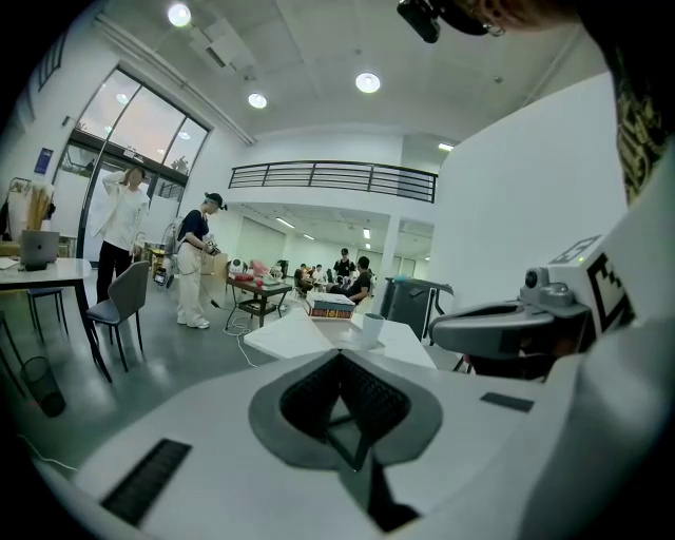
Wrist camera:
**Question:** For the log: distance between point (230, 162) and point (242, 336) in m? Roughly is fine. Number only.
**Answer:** 5.9

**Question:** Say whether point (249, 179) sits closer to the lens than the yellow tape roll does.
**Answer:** not found

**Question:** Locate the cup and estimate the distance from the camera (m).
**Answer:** (371, 329), 0.6 metres

